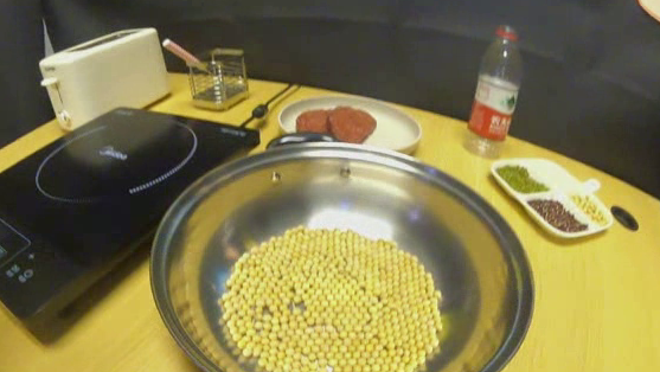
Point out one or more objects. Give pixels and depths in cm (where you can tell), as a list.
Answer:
- bottle (492, 95): 49.7 cm
- pot (343, 281): 29.6 cm
- induction cooktop (88, 201): 30.2 cm
- divided dish (551, 197)
- small glass holder (219, 78)
- white toaster (102, 72): 50.7 cm

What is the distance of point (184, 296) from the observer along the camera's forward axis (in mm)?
225

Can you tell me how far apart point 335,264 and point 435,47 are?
0.499m

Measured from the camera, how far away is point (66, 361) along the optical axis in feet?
0.665

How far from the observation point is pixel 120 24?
28.70 inches

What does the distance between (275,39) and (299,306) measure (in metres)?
0.611

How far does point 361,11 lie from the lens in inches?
24.40

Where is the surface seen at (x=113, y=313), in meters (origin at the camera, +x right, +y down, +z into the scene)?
(-0.170, 0.114, 0.251)

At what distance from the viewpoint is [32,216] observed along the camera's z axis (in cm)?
27.3

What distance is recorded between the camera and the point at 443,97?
2.148 feet

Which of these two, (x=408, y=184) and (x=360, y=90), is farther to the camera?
(x=360, y=90)

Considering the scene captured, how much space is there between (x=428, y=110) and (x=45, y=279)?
652 millimetres

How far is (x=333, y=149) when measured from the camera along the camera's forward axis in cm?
35.2

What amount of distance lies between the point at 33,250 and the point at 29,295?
0.183 ft

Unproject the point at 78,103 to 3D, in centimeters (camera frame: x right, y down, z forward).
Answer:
(-37.4, -16.6, 49.1)

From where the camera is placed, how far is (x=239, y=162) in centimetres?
32.0

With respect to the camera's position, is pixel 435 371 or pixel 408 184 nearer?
pixel 435 371

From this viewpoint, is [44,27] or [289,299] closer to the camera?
[289,299]
